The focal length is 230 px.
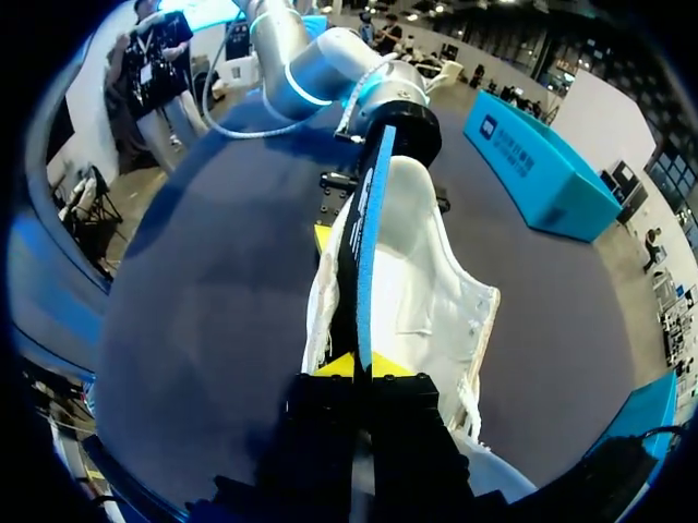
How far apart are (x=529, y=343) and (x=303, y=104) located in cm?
43.6

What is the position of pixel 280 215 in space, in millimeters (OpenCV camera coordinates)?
(-99, -63, 255)

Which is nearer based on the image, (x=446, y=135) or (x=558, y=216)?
(x=558, y=216)

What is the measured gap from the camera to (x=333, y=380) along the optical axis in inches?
3.33

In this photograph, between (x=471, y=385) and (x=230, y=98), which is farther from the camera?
(x=230, y=98)

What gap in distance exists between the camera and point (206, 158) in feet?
1.001

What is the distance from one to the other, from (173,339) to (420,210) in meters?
0.254

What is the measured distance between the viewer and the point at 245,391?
15.2 centimetres

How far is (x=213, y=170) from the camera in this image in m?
0.289

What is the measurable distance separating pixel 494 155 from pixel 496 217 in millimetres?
197

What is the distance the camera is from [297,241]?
23.9cm

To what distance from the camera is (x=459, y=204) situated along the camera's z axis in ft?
1.047

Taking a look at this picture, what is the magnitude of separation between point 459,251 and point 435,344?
0.167 metres

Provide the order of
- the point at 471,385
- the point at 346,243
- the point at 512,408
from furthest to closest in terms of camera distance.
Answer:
1. the point at 512,408
2. the point at 346,243
3. the point at 471,385

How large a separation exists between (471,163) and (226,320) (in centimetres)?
49.7

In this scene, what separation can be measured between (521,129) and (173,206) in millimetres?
611

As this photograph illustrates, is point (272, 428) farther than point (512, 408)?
No

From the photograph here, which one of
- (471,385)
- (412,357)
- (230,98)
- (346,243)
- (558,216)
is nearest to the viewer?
(471,385)

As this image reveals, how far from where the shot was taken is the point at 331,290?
0.400 feet

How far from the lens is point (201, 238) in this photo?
0.222m

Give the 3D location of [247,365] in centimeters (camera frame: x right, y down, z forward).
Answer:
(-10.0, 8.3, 16.4)

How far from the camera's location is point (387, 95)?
22.5 centimetres

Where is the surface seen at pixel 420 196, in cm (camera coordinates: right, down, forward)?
(4.1, -5.2, 15.8)
